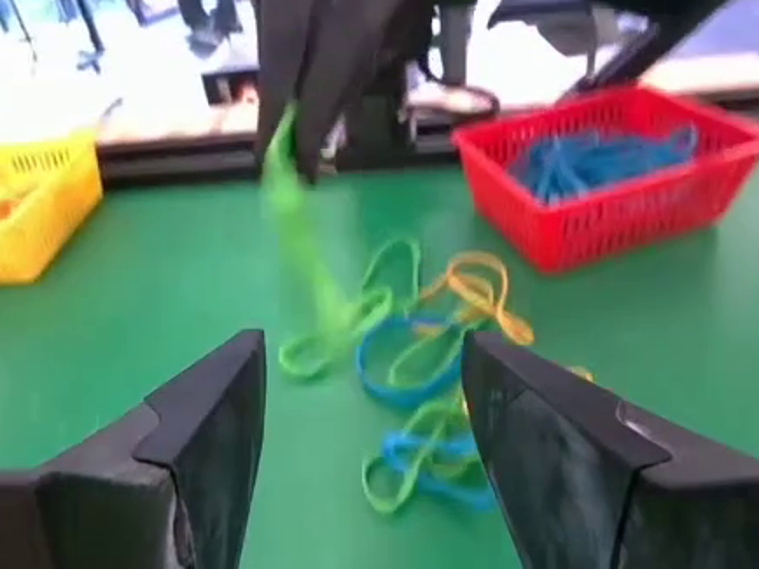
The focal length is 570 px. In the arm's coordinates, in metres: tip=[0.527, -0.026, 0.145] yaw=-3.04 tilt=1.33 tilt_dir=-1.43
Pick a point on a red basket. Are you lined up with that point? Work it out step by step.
Red basket: pixel (621, 160)
Spot straight below the gripper: below the picture
Gap right in the picture ≈ 0.173 m
Gap up in the picture ≈ 0.254 m
Picture right, in the arm's axes = (cos(yaw), sin(yaw)) = (cos(-3.04), sin(-3.04)) = (-0.995, -0.101)
Picture up, in the arm's axes = (-sin(yaw), cos(yaw)) = (0.101, -0.995)
Move = gap right × picture right + gap up × picture up = 0.173 × (-0.995, -0.101) + 0.254 × (0.101, -0.995) = (-0.146, -0.270) m
Target = tip + move = (0.527, -0.026) + (-0.146, -0.270) = (0.381, -0.296) m
Length of the move = √((-0.146)² + (-0.270)²) = 0.307 m
Lined up (within 0.02 m)? 0.307 ≥ 0.02, so no
